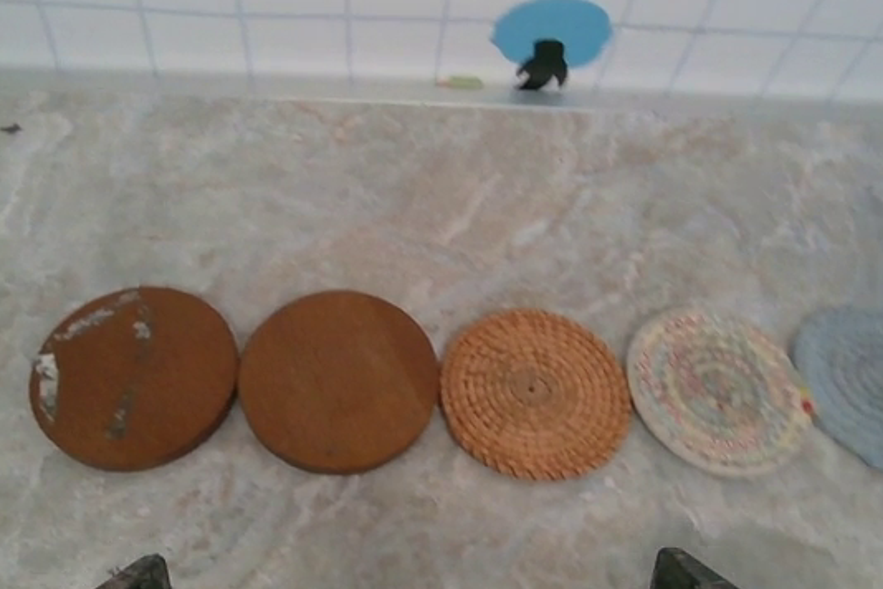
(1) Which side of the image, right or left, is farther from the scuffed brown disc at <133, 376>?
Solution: right
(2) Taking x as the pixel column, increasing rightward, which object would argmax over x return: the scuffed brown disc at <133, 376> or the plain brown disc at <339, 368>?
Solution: the plain brown disc
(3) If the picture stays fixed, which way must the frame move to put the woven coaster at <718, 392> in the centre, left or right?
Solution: right
